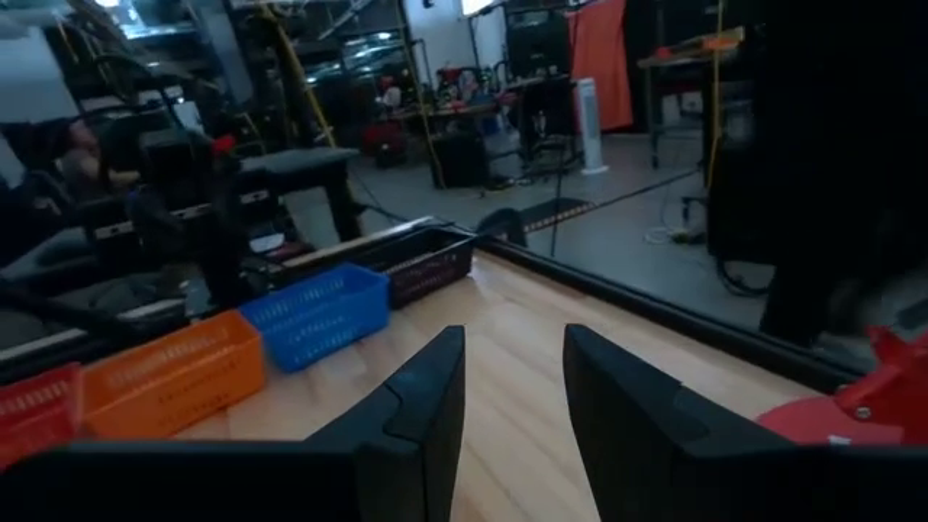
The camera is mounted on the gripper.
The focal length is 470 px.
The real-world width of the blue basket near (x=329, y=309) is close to 137 millimeters.
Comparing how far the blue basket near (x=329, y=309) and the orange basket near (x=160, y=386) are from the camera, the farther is the blue basket.
